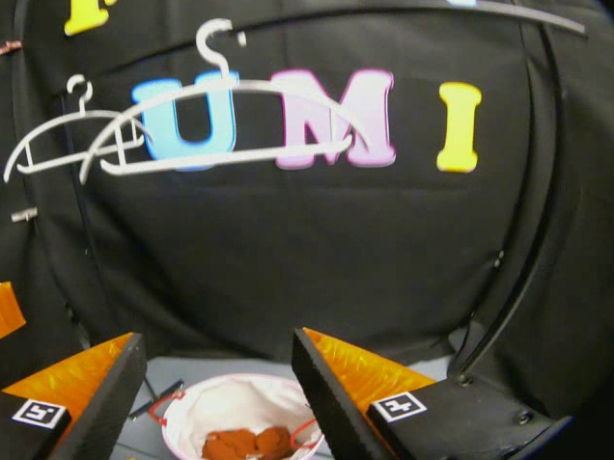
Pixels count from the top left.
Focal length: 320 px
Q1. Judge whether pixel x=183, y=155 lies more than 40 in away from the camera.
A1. no

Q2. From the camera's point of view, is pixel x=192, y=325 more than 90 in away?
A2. no

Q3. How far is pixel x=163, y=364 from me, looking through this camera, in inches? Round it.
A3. 52

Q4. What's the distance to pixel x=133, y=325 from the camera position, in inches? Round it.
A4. 46

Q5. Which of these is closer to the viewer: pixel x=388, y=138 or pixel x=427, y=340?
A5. pixel x=388, y=138

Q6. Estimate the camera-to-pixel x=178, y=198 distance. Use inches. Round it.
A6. 35

